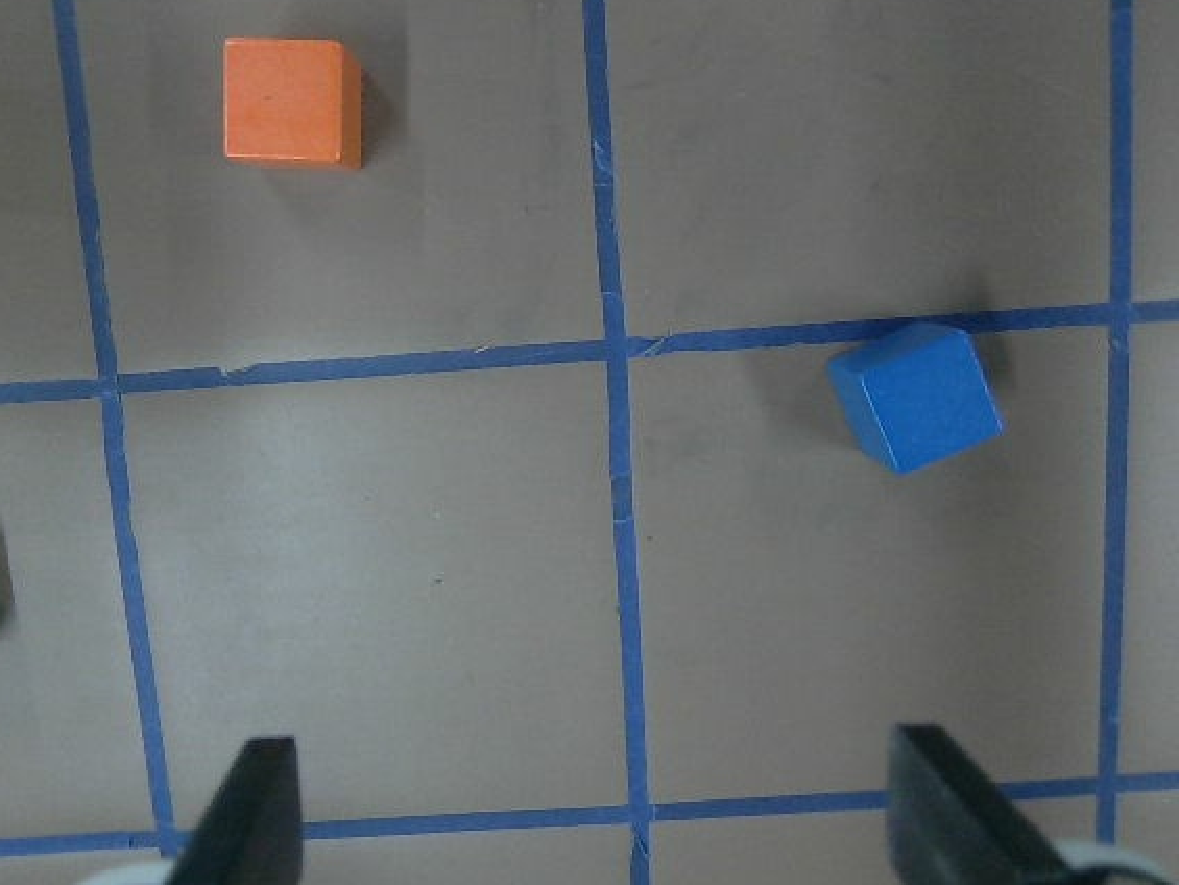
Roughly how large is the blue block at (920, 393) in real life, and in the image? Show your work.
Physical span ~ 6.2 cm
Edge pixels: (849, 423), (982, 369)
Apparent span = sqrt((982 - 849)**2 + (423 - 369)**2) = 144 px
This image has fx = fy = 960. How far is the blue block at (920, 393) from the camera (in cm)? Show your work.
Depth = focal length * physical span / apparent span = 960 * 6.2 / 144 = 41.3 cm
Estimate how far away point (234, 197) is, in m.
0.455
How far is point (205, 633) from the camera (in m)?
0.486
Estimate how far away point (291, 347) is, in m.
0.465
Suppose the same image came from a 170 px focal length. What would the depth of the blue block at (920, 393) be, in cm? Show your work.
Depth = focal length * physical span / apparent span = 170 * 6.2 / 144 = 7.3 cm
